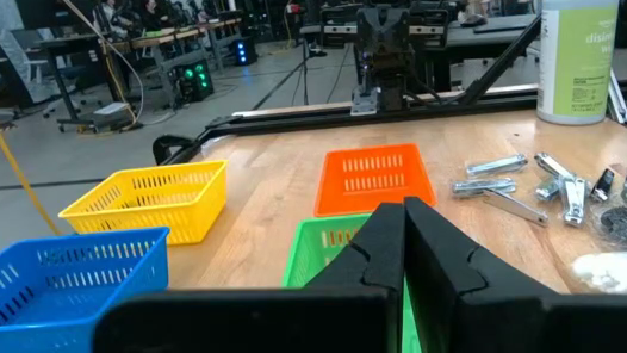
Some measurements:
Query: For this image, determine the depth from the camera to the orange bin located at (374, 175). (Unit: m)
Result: 0.489 meters
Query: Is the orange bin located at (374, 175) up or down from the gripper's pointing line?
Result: down
